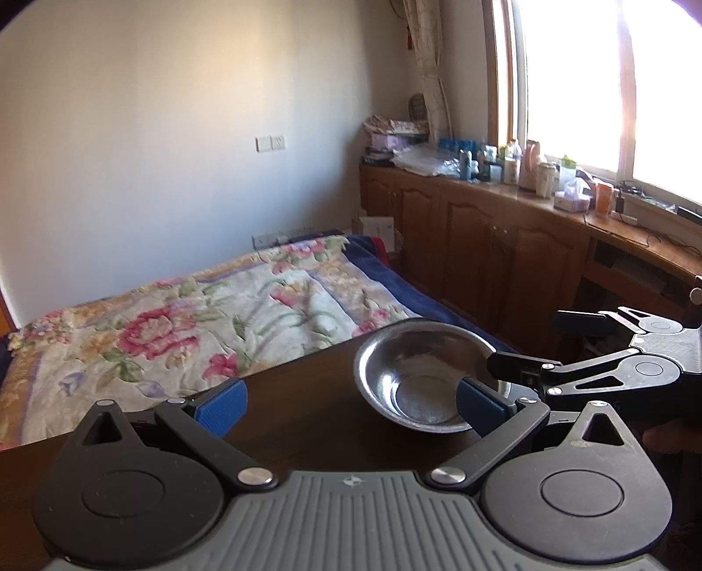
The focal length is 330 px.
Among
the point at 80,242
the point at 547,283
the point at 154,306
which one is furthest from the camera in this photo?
the point at 80,242

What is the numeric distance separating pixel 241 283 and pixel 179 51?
1440 mm

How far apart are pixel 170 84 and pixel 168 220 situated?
2.637ft

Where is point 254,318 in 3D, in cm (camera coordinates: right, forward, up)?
(-28.9, 90.7, -3.6)

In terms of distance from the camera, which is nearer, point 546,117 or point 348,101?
point 546,117

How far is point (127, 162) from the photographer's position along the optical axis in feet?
4.428

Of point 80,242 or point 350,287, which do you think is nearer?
point 350,287

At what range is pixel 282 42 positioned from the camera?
1.423 m

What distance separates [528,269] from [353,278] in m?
0.701

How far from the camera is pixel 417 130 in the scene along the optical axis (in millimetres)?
1762

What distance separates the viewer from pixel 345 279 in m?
1.086

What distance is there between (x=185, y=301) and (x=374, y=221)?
4.138 feet

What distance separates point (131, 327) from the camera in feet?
2.814

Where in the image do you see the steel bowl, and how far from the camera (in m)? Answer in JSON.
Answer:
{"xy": [428, 377], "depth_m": 0.305}

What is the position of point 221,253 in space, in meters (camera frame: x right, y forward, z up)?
(-0.820, 1.873, 0.318)

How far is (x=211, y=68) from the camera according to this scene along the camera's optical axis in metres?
1.328

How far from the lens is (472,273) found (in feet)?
4.802

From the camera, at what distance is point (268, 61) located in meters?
1.457
